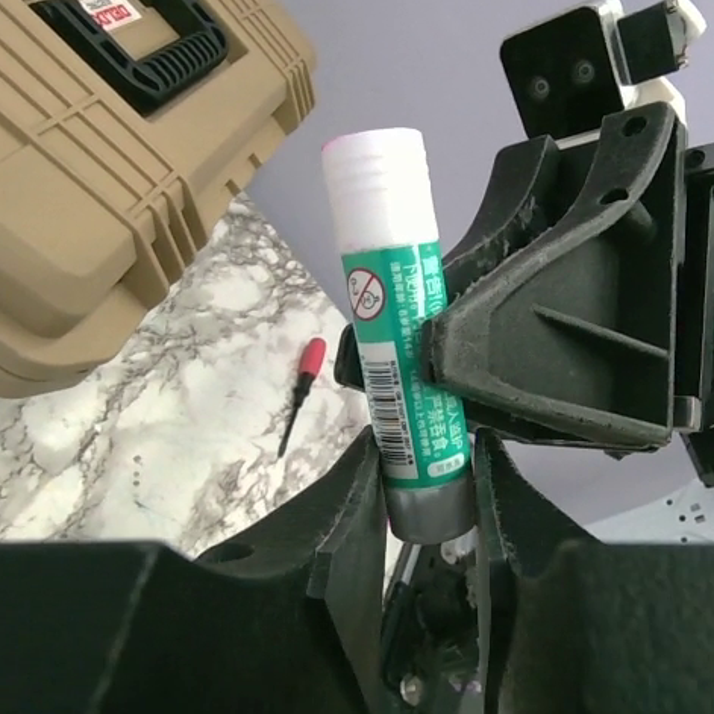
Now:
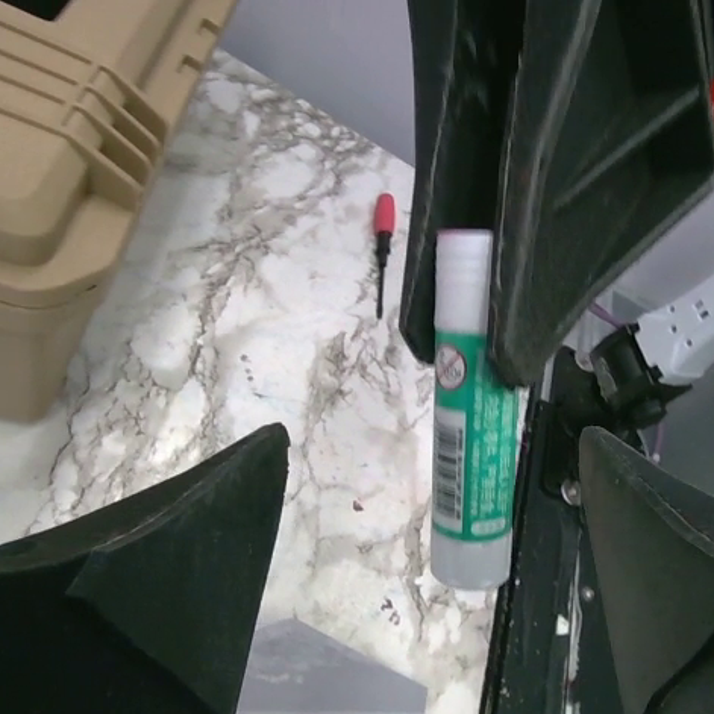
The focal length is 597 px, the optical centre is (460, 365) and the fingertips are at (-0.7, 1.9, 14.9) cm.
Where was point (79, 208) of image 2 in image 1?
[107, 293]
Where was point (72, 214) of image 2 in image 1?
[101, 300]
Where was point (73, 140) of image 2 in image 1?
[137, 233]
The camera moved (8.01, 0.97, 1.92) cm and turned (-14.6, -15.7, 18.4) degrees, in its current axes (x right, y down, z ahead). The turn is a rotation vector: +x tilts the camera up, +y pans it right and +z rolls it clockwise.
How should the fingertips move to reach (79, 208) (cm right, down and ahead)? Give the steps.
Match in image 1: (107, 293)
Lens distortion: small
Corrected for the turn = (107, 293) rotated by (14.6, 15.7, -18.4) degrees = (263, 235)
Shift in x = 263 − 79 = 184 px
Pixels from centre = 263 − 460 = -197 px
Depth = (focal length × move right − pixels from centre × move ahead) ÷ shift = (597 × 8.01 − (-197) × 1.92) ÷ 184 = (4781.97 − (-378.24)) ÷ 184 = 5160.21 ÷ 184 = 28.0 cm
Right of the camera ≈ -18.1 cm
Down from the camera ≈ -7.5 cm
Offset = (right, down, depth) − fingertips = (-18.1, -7.5, 28.0) − (-0.7, 1.9, 14.9) = (-17.4, -9.4, 13.1) cm
Between the fingers? no
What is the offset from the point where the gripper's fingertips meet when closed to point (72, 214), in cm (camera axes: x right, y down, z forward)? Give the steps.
Match in image 1: (101, 300)
Lens distortion: small
Corrected for the turn = (101, 300) rotated by (14.6, 15.7, -18.4) degrees = (261, 243)
Shift in x = 261 − 72 = 189 px
Pixels from centre = 261 − 460 = -199 px
Depth = (focal length × move right − pixels from centre × move ahead) ÷ shift = (597 × 8.01 − (-199) × 1.92) ÷ 189 = (4781.97 − (-382.08)) ÷ 189 = 5164.05 ÷ 189 = 27.3 cm
Right of the camera ≈ -18.0 cm
Down from the camera ≈ -7.0 cm
Offset = (right, down, depth) − fingertips = (-18.0, -7.0, 27.3) − (-0.7, 1.9, 14.9) = (-17.3, -8.9, 12.4) cm
Between the fingers? no
